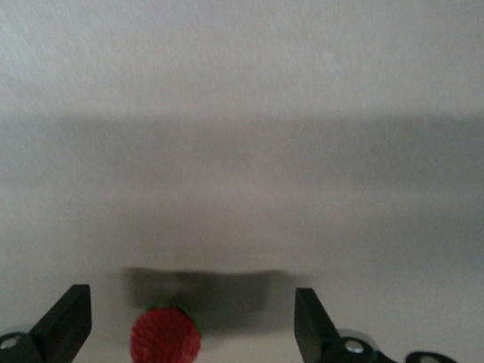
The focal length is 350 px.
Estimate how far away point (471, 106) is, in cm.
14.3
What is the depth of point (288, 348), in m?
0.17
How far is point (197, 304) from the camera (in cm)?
16.6
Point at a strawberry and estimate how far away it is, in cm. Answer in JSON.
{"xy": [165, 335], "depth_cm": 15.2}
